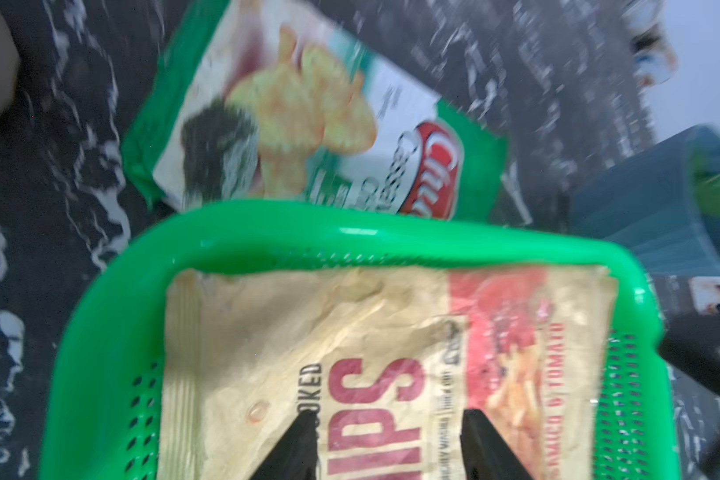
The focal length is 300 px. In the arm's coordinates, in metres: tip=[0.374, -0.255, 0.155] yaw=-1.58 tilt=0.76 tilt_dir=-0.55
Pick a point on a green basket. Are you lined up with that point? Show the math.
Green basket: at (234, 237)
Where the gripper would land if lowered straight down: (337, 380)
Offset right in the image ≈ -0.052 m
Offset up in the image ≈ 0.065 m
Image right, in the arm's axes = (cos(yaw), sin(yaw)) = (cos(-1.58), sin(-1.58)) = (-0.009, -1.000)
Image up, in the arm's axes = (-sin(yaw), cos(yaw)) = (1.000, -0.009)
Move = offset right × image right + offset up × image up = -0.052 × (-0.009, -1.000) + 0.065 × (1.000, -0.009) = (0.065, 0.051) m
Goal = tip + move = (0.374, -0.255) + (0.065, 0.051) = (0.439, -0.204) m
Length of the move = √(0.065² + 0.051²) = 0.083 m
Lined up (within 0.02 m)? 0.083 ≥ 0.02, so no
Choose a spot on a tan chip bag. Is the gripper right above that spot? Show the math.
Tan chip bag: at (378, 347)
Where the gripper would land if lowered straight down: (337, 380)
Offset right in the image ≈ 0.022 m
Offset up in the image ≈ 0.015 m
Image right, in the arm's axes = (cos(yaw), sin(yaw)) = (cos(-1.58), sin(-1.58)) = (-0.009, -1.000)
Image up, in the arm's axes = (-sin(yaw), cos(yaw)) = (1.000, -0.009)
Move = offset right × image right + offset up × image up = 0.022 × (-0.009, -1.000) + 0.015 × (1.000, -0.009) = (0.015, -0.022) m
Goal = tip + move = (0.374, -0.255) + (0.015, -0.022) = (0.389, -0.277) m
Length of the move = √(0.015² + (-0.022)²) = 0.027 m
Lined up (within 0.02 m)? 0.027 ≥ 0.02, so no
